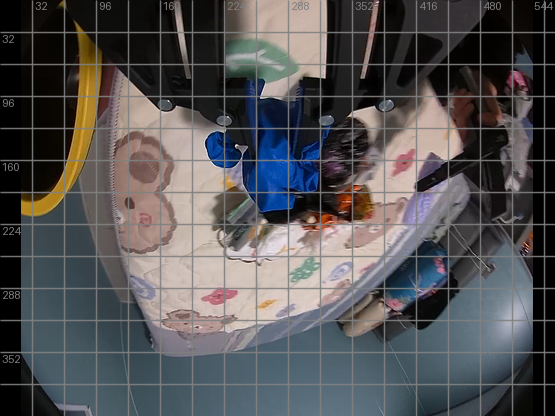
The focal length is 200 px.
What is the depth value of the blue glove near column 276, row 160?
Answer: 11.4 centimetres
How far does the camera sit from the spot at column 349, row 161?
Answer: 22.2 centimetres
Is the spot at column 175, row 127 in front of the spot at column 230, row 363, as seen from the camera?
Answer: Yes
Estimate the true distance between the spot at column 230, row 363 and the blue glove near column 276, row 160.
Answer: 167.5 centimetres
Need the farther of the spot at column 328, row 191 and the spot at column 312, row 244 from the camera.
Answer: The spot at column 312, row 244
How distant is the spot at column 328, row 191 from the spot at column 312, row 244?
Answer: 14.7 centimetres
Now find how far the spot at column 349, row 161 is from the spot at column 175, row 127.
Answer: 19.7 centimetres
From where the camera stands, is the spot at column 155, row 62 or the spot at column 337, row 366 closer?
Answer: The spot at column 155, row 62
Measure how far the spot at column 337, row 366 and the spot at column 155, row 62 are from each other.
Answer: 220.6 centimetres
